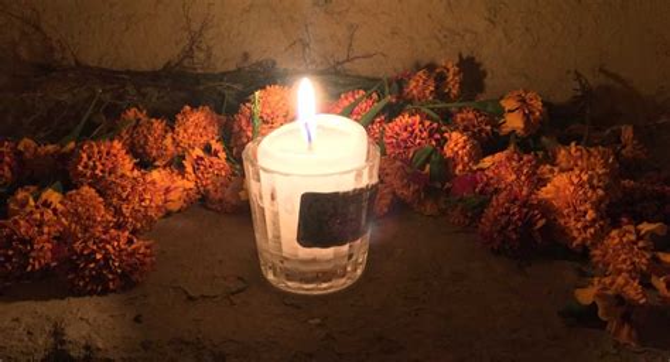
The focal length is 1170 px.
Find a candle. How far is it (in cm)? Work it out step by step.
Position in the image: (311, 198)
Edge pixels: (308, 82), (311, 292)
Span in the image = sqrt((311 - 308)^2 + (292 - 82)^2) = 210 px
Physical span ≈ 10.4 cm
Depth = focal length * physical span / span in the image = 1170 * 10.4 / 210 = 57.9 cm
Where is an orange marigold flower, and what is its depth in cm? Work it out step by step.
Position in the image: (109, 262)
Edge pixels: (68, 273), (153, 250)
Span in the image = sqrt((153 - 68)^2 + (273 - 250)^2) = 88 px
Physical span ≈ 4.4 cm
Depth = focal length * physical span / span in the image = 1170 * 4.4 / 88 = 58.5 cm
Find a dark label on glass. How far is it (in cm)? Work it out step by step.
Position in the image: (334, 217)
Edge pixels: (298, 231), (373, 201)
Span in the image = sqrt((373 - 298)^2 + (231 - 201)^2) = 81 px
Physical span ≈ 4.0 cm
Depth = focal length * physical span / span in the image = 1170 * 4.0 / 81 = 57.8 cm
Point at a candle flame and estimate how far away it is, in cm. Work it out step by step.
Position in the image: (307, 109)
Edge pixels: (304, 78), (310, 144)
Span in the image = sqrt((310 - 304)^2 + (144 - 78)^2) = 66 px
Physical span ≈ 3.4 cm
Depth = focal length * physical span / span in the image = 1170 * 3.4 / 66 = 60.3 cm
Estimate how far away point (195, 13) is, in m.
0.736
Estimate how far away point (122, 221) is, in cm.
63.1
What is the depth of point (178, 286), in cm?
60.3
